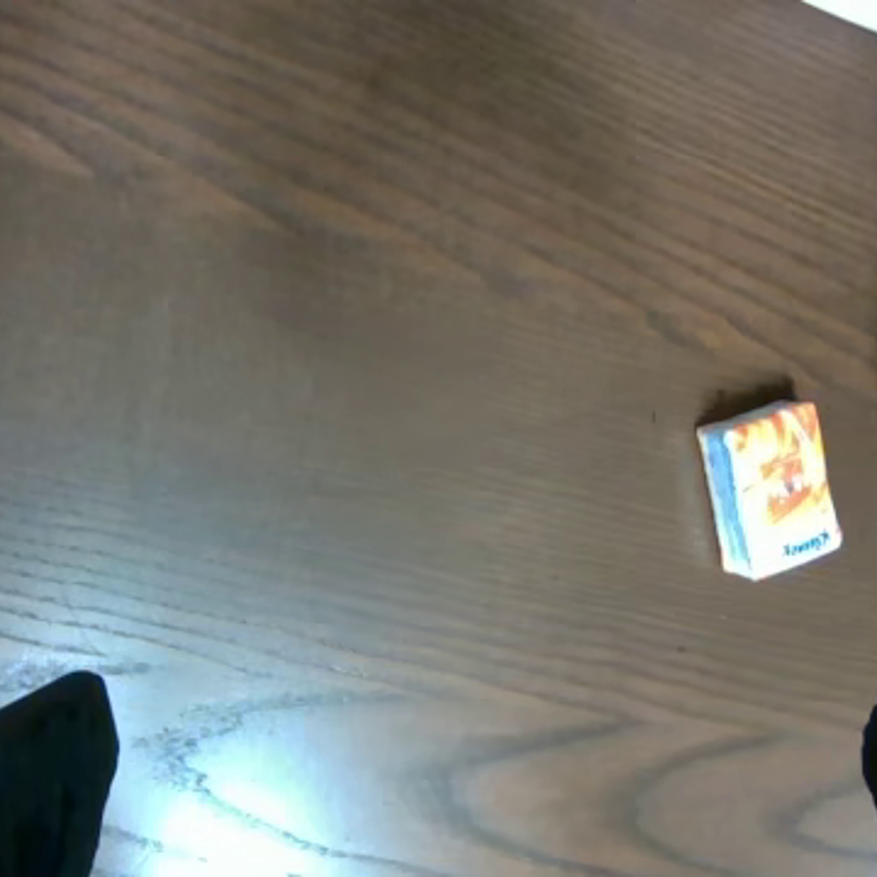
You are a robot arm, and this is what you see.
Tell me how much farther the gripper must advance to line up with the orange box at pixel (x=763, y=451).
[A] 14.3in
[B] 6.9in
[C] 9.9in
C
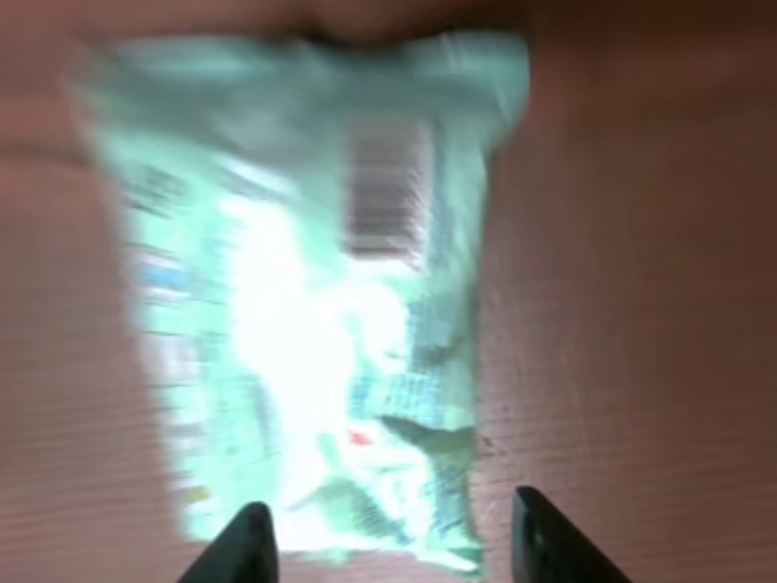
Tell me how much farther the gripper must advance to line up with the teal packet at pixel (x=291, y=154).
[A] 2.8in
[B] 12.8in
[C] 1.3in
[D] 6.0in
A
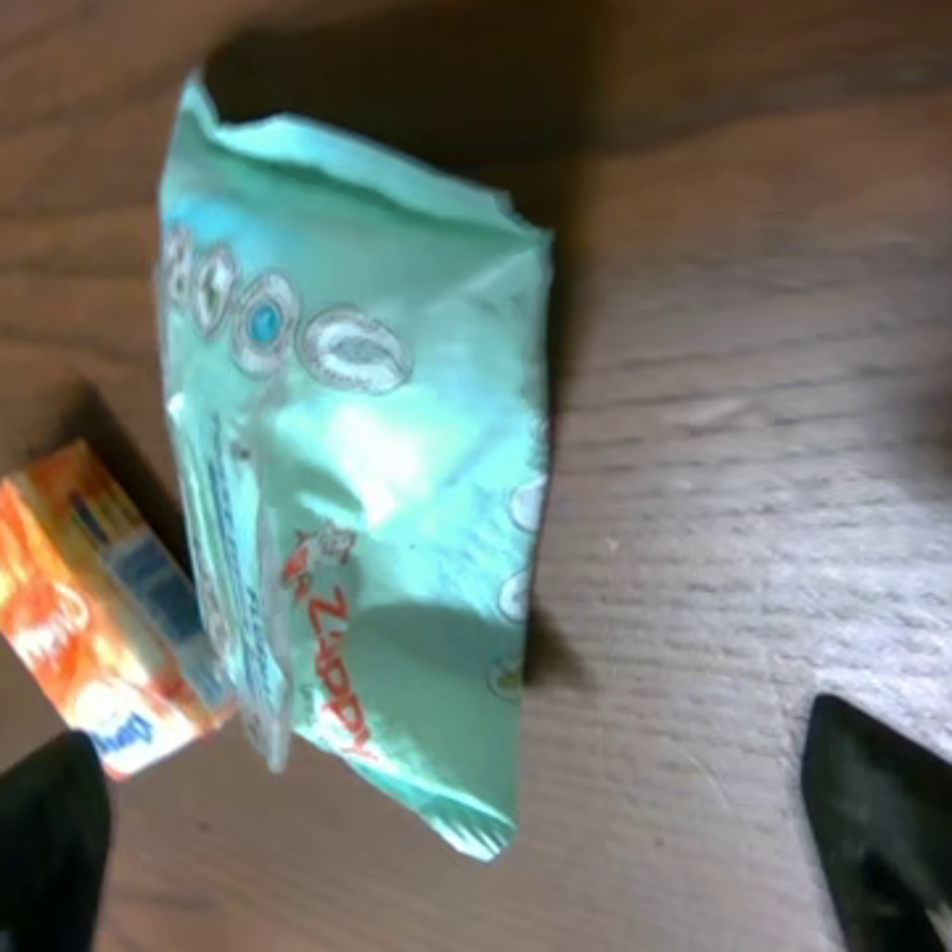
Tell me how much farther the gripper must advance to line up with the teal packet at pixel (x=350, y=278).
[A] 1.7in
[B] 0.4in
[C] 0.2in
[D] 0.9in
A
